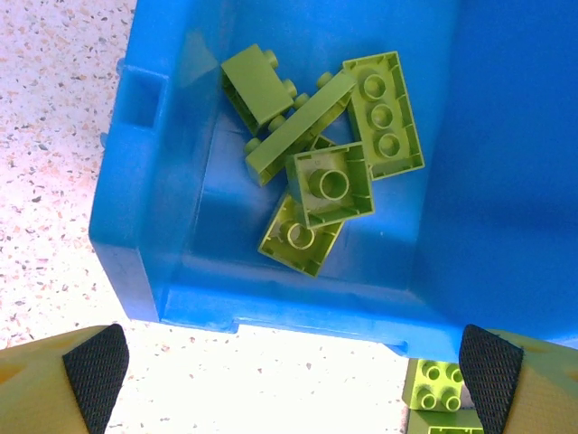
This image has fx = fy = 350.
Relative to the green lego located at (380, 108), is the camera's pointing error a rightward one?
no
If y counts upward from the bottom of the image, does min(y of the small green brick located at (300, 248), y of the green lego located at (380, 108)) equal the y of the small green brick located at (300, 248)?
yes
